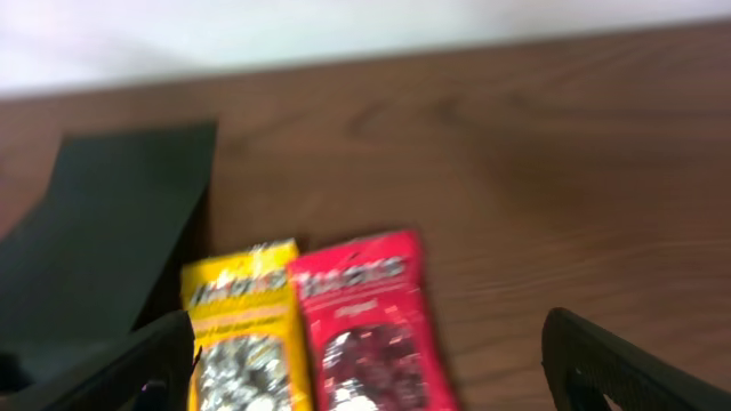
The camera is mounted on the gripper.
The lateral correction needed for the yellow candy packet seen at column 240, row 298 is to the left.
Measured along the approach axis, the fingertips are short of the Haribo bag seen at column 356, row 280 by 7.4 in.
Along the tool axis, the yellow candy packet seen at column 240, row 298 sits beyond the tool tip by 7.5 in.
Centering the tool tip on the Haribo bag seen at column 356, row 280 calls for a sideways translation of 0.2 in left.
